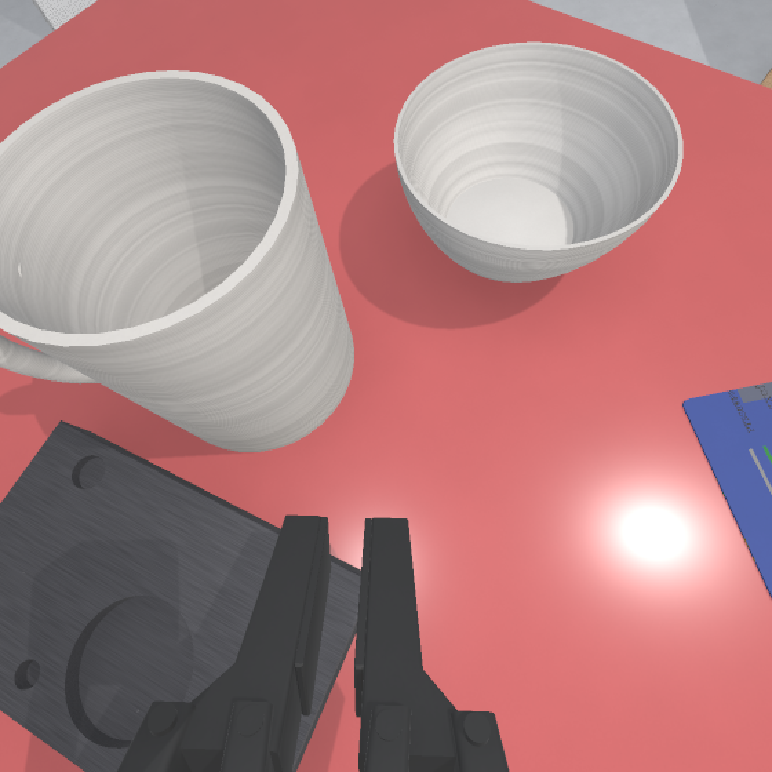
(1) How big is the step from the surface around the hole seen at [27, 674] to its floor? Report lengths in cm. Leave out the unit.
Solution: 0.5
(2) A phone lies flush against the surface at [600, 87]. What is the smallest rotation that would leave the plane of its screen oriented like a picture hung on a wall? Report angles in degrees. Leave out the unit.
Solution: 13
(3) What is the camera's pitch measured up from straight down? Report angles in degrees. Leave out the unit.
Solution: 21
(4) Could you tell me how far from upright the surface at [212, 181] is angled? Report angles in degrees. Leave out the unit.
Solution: 0
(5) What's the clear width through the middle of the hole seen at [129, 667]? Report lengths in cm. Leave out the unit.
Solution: 4.3
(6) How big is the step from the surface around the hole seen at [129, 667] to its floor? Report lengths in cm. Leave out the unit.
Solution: 0.6
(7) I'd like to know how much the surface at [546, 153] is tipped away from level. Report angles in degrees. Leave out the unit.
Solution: 58
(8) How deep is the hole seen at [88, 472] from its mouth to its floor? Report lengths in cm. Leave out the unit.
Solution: 0.4
